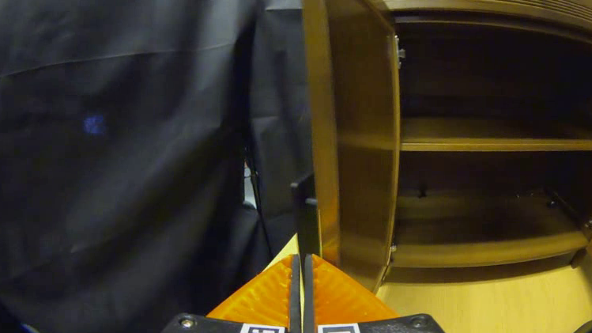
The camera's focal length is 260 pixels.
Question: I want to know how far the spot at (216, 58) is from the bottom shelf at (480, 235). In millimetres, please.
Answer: They're about 796 millimeters apart.

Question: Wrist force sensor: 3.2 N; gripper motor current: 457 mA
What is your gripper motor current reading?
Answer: 457 mA

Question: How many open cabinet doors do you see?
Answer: I see one open cabinet door.

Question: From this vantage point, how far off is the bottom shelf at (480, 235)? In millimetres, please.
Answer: I'd estimate 476 millimeters.

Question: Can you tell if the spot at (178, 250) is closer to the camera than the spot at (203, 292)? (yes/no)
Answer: Yes.

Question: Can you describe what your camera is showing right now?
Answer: A brown wooden cabinet stands on the right with its door open, showing dark shelves with nothing obvious on them. A large sheet of dark material hangs on the left. My gripper, with its orange fingers, is at the bottom of the view, close to the edge of the door.

